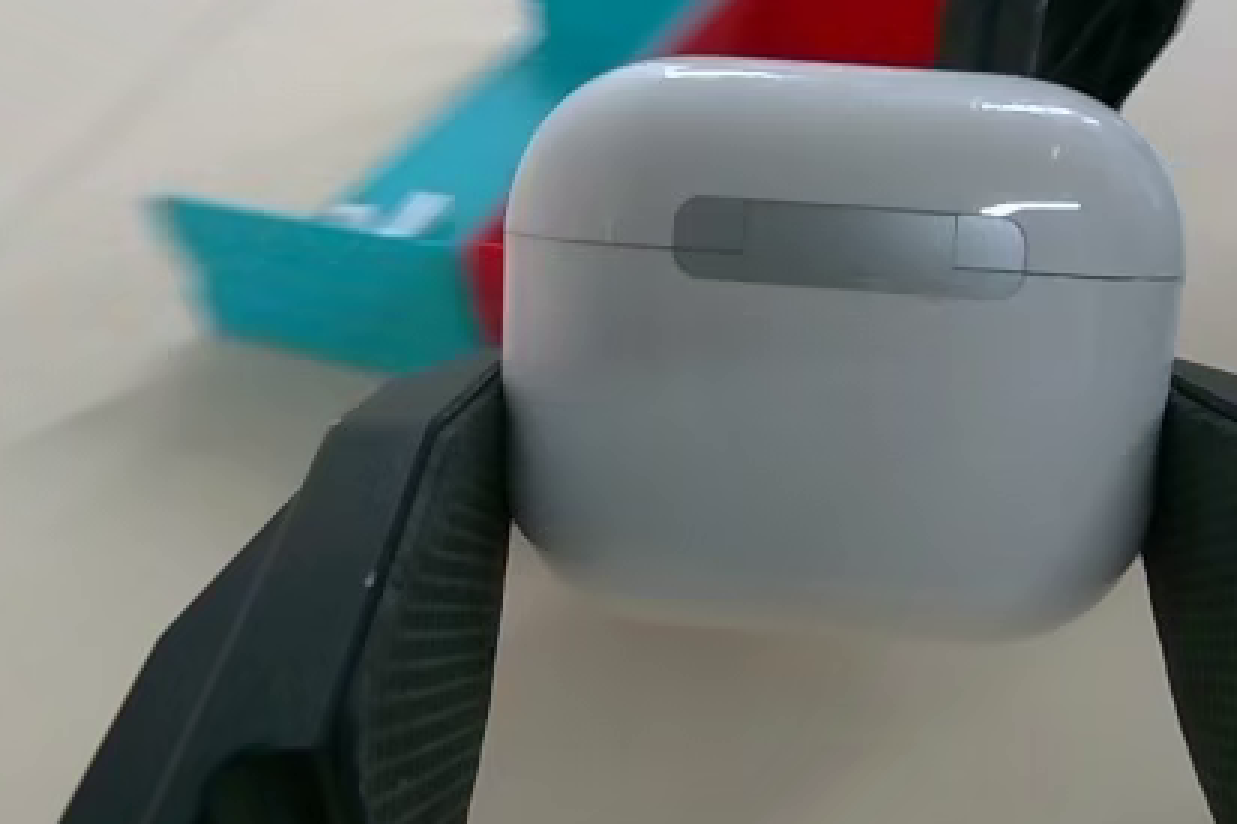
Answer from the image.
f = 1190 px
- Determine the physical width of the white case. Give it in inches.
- 2.0 in
